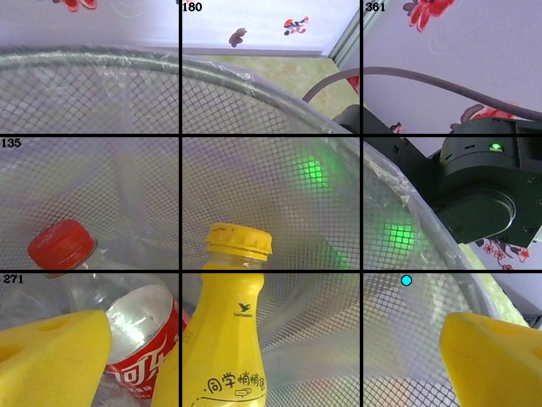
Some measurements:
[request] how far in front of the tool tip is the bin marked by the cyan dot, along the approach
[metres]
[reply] About 0.06 m.
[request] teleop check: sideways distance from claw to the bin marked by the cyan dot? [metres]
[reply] Right by 0.07 m.
